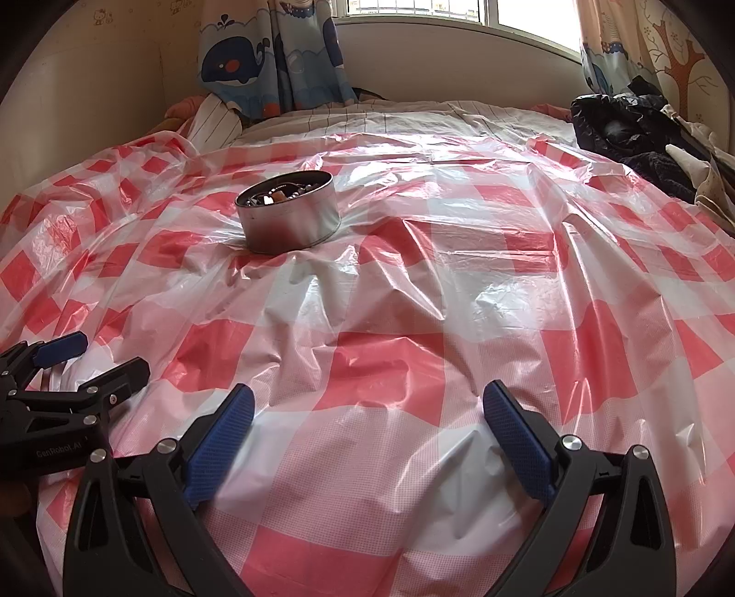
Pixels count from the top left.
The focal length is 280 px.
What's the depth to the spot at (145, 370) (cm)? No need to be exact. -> Close to 12 centimetres.
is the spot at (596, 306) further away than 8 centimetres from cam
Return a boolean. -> True
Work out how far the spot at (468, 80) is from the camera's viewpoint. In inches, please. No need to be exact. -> I'd say 30 inches.
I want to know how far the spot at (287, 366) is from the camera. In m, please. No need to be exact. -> 0.14 metres or so.
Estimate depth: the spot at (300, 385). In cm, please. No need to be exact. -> Maybe 13 centimetres.
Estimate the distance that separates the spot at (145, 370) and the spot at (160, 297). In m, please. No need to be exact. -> Looks like 0.07 metres.
